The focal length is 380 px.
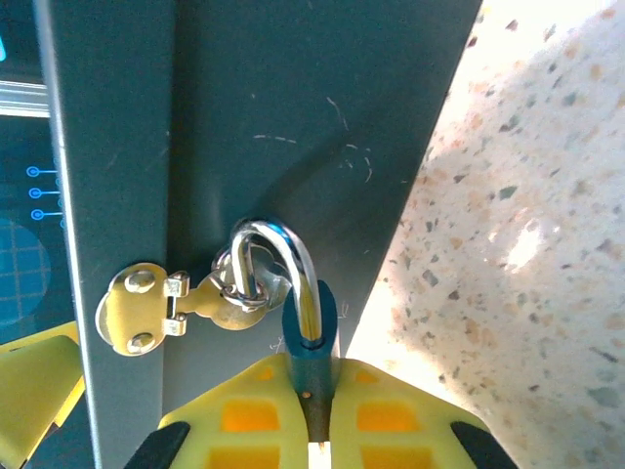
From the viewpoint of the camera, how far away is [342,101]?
0.239 ft

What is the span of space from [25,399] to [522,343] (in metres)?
0.142

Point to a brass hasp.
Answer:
(146, 308)

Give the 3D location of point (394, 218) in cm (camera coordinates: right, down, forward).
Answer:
(2.1, -0.5, 10.0)

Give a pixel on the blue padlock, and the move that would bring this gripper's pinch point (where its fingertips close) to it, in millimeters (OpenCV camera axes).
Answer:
[311, 327], offset (-2, -18, -22)

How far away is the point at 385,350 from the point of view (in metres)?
0.111

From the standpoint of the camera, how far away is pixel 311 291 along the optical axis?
2.75 inches

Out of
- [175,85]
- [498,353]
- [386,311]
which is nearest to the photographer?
[175,85]

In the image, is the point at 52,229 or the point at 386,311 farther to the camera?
the point at 52,229

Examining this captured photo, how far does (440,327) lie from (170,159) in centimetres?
7.1

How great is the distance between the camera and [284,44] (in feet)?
0.205

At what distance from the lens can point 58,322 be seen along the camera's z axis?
2.039 feet

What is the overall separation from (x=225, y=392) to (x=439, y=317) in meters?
0.053

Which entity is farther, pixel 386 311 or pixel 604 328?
pixel 386 311

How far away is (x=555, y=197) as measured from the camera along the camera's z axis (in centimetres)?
6.8

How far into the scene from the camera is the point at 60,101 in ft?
0.171

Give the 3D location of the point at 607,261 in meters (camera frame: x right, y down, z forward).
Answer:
(0.048, 0.004, 0.062)

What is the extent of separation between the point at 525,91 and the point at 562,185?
0.019 metres

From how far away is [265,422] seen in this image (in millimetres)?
69
